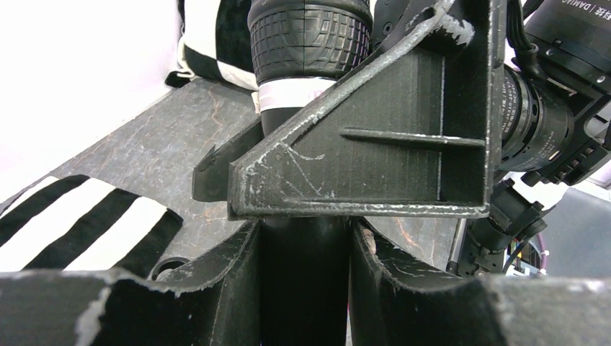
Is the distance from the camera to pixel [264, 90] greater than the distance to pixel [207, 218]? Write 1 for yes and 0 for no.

0

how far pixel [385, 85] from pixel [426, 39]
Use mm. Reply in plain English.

The actual distance between pixel [385, 85] and pixel [426, 39] is close to 22 mm.

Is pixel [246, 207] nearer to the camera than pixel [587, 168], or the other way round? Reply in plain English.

In the comparison between pixel [587, 168] and pixel [246, 207], the closer to the camera is pixel [246, 207].

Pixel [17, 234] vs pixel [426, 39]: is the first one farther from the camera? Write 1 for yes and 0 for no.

1

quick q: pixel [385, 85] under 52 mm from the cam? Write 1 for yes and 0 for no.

0

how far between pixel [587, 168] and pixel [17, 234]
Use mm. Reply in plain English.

The vector from pixel [587, 168] to pixel [17, 234] has a length of 654 mm.

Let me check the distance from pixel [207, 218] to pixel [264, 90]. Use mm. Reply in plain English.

Pixel [264, 90] lies at a distance from pixel [207, 218] of about 469 mm.

